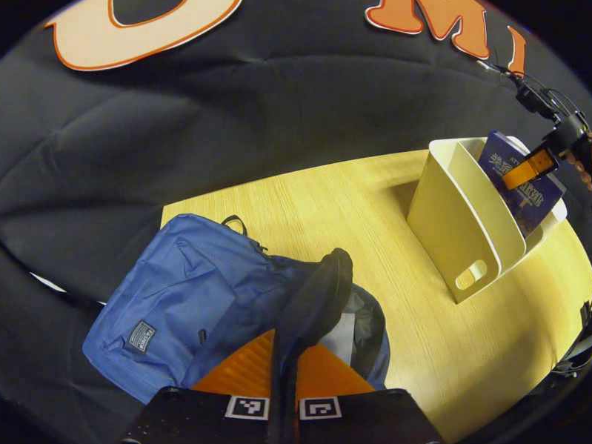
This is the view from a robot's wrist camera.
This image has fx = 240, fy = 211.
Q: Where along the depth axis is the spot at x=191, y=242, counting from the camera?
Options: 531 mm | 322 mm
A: 322 mm
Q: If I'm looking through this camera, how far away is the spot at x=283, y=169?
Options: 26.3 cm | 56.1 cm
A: 56.1 cm
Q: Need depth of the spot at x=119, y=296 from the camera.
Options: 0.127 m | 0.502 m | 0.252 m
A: 0.252 m
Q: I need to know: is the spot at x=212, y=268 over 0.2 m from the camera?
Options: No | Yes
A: Yes
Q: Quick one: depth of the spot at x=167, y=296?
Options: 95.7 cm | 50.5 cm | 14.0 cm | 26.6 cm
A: 26.6 cm
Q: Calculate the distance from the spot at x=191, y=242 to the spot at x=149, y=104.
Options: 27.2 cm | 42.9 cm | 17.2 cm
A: 27.2 cm
